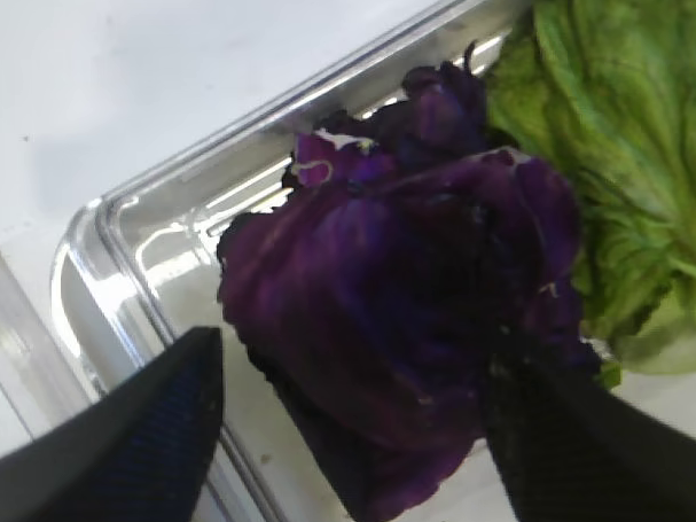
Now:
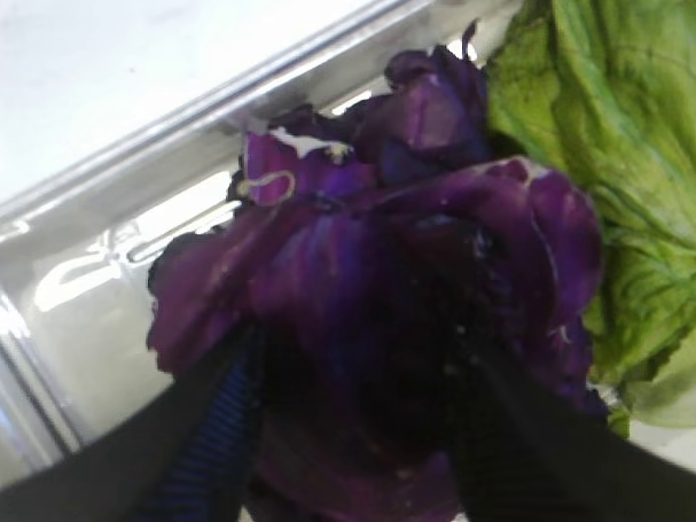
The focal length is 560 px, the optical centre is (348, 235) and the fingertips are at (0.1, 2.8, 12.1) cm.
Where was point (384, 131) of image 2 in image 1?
[402, 129]
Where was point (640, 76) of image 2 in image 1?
[609, 81]
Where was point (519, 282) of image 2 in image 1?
[514, 248]
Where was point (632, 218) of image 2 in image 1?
[610, 197]
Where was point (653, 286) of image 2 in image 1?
[627, 250]
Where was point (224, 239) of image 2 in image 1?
[275, 214]
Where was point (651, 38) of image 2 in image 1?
[616, 50]
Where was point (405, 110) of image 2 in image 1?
[417, 113]
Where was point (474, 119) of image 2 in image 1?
[474, 119]
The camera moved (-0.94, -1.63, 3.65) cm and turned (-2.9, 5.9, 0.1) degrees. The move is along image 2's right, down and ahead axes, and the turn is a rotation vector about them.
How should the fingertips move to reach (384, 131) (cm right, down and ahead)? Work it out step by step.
Match in image 1: (402, 129)
Lens distortion: small
Corrected for the turn = (402, 129) rotated by (2.9, -5.9, -0.1) degrees = (344, 100)
Disparity in x = 344 − 384 = -40 px
Pixels from centre = 344 − 348 = -4 px
Depth = (focal length × move right − pixels from centre × move ahead) ÷ disparity = (560 × (-0.94) − (-4) × 3.65) ÷ (-40) = (-526.4 − (-14.6)) ÷ (-40) = -511.8 ÷ (-40) = 12.8 cm
Right of the camera = (x − centre x) × depth ÷ focal length = (384 − 348) × 12.8 ÷ 560 = 0.8 cm
Down from the camera = (y − centre y) × depth ÷ focal length = (131 − 235) × 12.8 ÷ 560 = -2.4 cm
Offset = (right, down, depth) − fingertips = (0.8, -2.4, 12.8) − (0.1, 2.8, 12.1) = (0.7, -5.2, 0.7) cm
Between the fingers? no
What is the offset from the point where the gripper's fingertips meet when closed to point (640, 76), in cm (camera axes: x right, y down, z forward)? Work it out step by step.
Match in image 1: (609, 81)
Lens distortion: small
Corrected for the turn = (609, 81) rotated by (2.9, -5.9, -0.1) degrees = (545, 57)
Disparity in x = 545 − 640 = -95 px
Pixels from centre = 545 − 348 = 197 px
Depth = (focal length × move right − pixels from centre × move ahead) ÷ disparity = (560 × (-0.94) − 197 × 3.65) ÷ (-95) = (-526.4 − 719.05) ÷ (-95) = -1245.45 ÷ (-95) = 13.1 cm
Right of the camera = (x − centre x) × depth ÷ focal length = (640 − 348) × 13.1 ÷ 560 = 6.8 cm
Down from the camera = (y − centre y) × depth ÷ focal length = (76 − 235) × 13.1 ÷ 560 = -3.7 cm
Offset = (right, down, depth) − fingertips = (6.8, -3.7, 13.1) − (0.1, 2.8, 12.1) = (6.7, -6.5, 1.0) cm
Between the fingers? no
